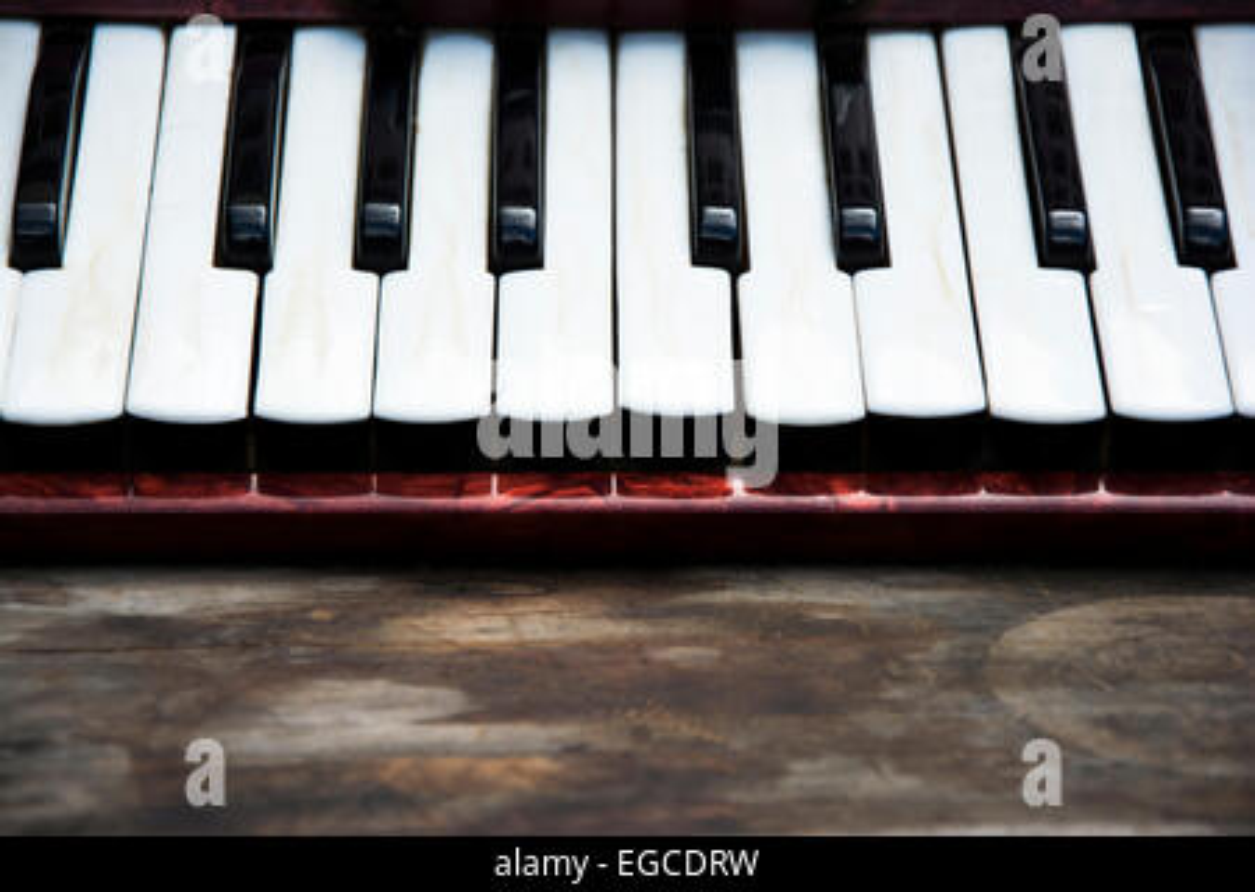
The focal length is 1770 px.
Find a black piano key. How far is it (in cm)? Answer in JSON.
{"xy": [517, 154], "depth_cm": 30.2}
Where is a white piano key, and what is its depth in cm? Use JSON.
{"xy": [185, 252], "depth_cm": 29.2}
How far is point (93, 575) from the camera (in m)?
0.272
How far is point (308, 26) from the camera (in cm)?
31.4
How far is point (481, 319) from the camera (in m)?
0.286
